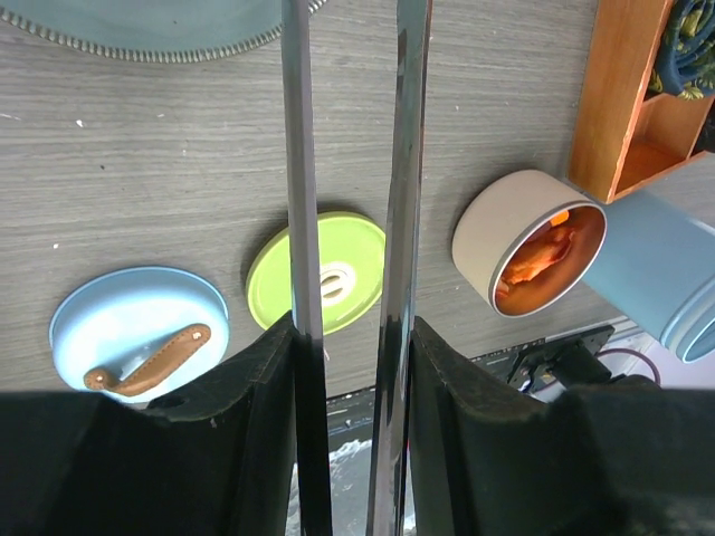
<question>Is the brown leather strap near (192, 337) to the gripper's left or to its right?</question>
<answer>Left.</answer>
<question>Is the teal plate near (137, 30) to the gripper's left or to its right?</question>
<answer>Left.</answer>
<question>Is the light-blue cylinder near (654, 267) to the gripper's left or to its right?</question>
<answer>Right.</answer>
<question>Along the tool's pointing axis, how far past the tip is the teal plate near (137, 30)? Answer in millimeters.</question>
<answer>Roughly 110 millimeters.</answer>
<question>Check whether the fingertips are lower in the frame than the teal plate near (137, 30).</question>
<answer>Yes.</answer>
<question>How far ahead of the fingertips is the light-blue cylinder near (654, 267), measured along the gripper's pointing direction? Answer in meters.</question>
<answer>Roughly 0.156 meters.</answer>
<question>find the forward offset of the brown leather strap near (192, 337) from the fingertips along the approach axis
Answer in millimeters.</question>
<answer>Roughly 66 millimeters.</answer>
